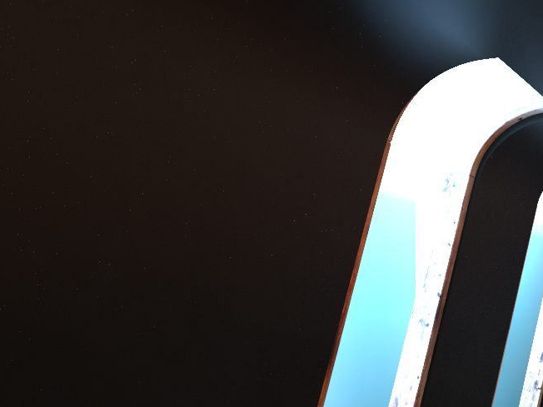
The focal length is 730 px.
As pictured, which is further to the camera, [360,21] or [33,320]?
[360,21]

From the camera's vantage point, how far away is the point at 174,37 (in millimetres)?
2592

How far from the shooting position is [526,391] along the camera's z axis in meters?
8.00

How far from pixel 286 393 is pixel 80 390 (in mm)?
1342

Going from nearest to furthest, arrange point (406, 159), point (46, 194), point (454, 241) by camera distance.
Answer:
point (46, 194) < point (454, 241) < point (406, 159)

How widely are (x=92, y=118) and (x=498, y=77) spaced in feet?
14.0

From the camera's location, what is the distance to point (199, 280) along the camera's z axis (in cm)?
306

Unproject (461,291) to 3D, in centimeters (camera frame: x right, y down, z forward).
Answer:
(138, 63, 544)

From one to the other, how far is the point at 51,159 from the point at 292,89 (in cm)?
123

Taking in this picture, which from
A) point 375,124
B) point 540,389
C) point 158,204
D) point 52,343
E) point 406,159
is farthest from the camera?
point 540,389

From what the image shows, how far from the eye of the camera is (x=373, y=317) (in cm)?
643

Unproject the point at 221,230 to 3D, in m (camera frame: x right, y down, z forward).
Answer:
(-0.20, 0.10, 3.10)

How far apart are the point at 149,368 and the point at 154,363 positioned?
0.03 m

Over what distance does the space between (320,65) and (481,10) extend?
0.76 m

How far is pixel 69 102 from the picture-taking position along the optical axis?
233 cm

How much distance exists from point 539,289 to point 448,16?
837cm

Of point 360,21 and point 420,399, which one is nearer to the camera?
point 360,21

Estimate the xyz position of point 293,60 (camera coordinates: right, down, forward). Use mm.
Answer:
(93, -617, 3124)

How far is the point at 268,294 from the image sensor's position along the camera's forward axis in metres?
3.48

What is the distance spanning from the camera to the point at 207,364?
3251 mm

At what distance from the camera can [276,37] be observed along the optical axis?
2966 millimetres

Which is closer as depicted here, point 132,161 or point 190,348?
point 132,161

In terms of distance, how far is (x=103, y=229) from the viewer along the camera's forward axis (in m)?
2.59
